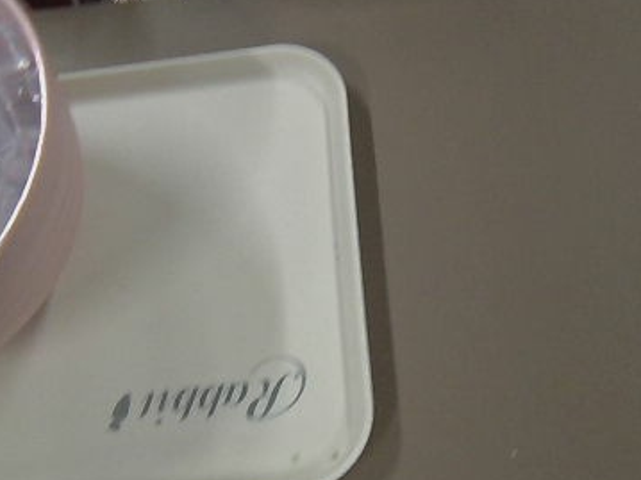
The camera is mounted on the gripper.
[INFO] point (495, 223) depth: 0.373 m
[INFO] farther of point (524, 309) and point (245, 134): Point (245, 134)
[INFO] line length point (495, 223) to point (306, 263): 0.088 m
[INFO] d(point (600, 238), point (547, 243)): 0.024 m
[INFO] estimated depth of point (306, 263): 0.378 m
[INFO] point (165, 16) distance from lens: 0.459 m
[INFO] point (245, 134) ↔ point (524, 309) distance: 0.158 m
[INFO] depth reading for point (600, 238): 0.361 m
